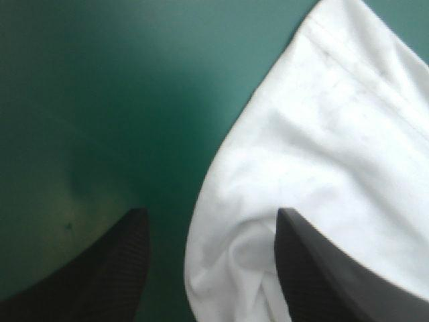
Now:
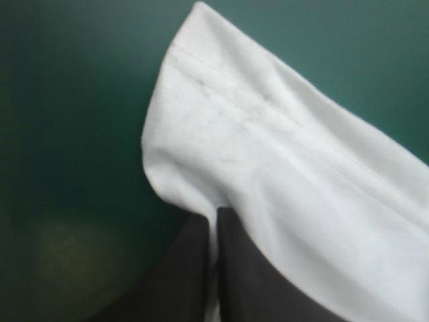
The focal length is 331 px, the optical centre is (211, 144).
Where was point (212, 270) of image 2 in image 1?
on the gripper
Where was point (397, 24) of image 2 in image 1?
out of view
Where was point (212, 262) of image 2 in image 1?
on the gripper
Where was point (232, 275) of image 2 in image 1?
on the gripper
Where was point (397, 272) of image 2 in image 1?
out of view
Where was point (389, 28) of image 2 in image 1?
out of view
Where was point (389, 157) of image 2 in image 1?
out of view
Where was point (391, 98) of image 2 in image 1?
out of view
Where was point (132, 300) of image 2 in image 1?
on the gripper
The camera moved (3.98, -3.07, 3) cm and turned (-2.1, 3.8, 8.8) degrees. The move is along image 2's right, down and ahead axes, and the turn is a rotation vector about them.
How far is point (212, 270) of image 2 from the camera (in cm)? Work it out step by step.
Match in image 1: it moves with the camera, so can't triangulate
Depth: about 11.3 cm
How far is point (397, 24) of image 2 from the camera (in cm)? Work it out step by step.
Match in image 1: out of view, so can't triangulate
Depth: about 11.4 cm
